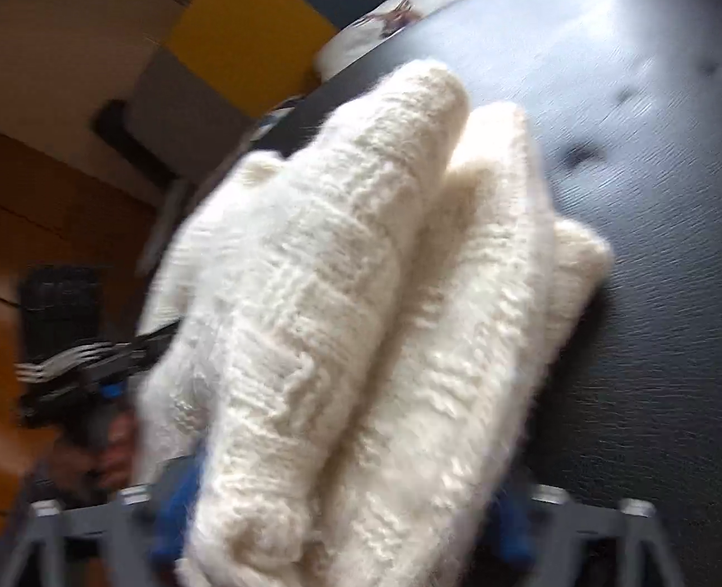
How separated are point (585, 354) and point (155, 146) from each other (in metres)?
1.313

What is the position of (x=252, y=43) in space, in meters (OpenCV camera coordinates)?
(-0.272, -0.685, 0.700)

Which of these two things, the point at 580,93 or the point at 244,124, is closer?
the point at 580,93

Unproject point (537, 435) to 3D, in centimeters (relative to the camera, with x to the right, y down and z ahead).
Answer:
(6.3, 4.8, 10.0)

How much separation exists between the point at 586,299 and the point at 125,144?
145.8 cm

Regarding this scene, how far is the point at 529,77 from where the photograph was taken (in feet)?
0.534

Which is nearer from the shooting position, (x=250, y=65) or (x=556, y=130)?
(x=556, y=130)

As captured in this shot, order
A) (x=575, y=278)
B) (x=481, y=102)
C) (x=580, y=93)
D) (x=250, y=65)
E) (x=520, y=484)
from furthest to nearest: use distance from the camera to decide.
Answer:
(x=250, y=65) > (x=481, y=102) > (x=580, y=93) > (x=575, y=278) > (x=520, y=484)

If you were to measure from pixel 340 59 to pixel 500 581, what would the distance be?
2.744ft

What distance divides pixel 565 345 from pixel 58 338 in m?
0.305

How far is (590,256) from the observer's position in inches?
3.92

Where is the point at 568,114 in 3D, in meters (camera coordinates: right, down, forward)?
(0.110, -0.096, 0.136)

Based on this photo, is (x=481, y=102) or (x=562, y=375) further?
(x=481, y=102)

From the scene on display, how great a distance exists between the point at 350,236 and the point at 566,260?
2.99 inches

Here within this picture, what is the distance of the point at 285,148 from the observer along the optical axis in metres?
0.366

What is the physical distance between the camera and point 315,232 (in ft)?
0.263

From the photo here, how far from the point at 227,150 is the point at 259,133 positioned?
281 mm

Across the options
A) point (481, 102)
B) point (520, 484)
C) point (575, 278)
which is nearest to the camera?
point (520, 484)

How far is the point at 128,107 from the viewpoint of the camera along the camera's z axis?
858 mm

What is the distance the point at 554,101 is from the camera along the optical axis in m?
0.144

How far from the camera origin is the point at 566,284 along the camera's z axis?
0.332 feet

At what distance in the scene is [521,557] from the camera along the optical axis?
0.176 feet

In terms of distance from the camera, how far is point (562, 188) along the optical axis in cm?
12.9
